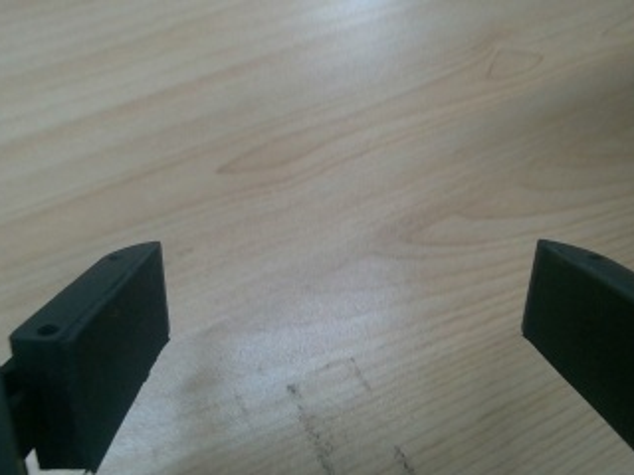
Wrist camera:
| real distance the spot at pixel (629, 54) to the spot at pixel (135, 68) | 8.9 in. |
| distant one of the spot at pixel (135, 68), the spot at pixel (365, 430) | The spot at pixel (135, 68). |
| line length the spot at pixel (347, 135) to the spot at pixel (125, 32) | 4.4 in. |
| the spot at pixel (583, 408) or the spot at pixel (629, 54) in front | The spot at pixel (583, 408). |
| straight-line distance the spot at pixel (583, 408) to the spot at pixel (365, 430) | 2.7 in. |
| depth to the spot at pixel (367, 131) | 6.8 in. |
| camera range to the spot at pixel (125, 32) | 7.4 in. |
